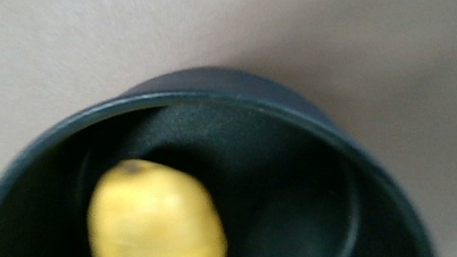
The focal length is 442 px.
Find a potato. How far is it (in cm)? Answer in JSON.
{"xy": [158, 246], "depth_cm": 18.5}
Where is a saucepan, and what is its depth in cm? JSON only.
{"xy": [289, 229], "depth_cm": 23.0}
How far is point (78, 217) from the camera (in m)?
0.23
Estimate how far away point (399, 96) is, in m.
0.21
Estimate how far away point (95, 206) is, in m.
0.20
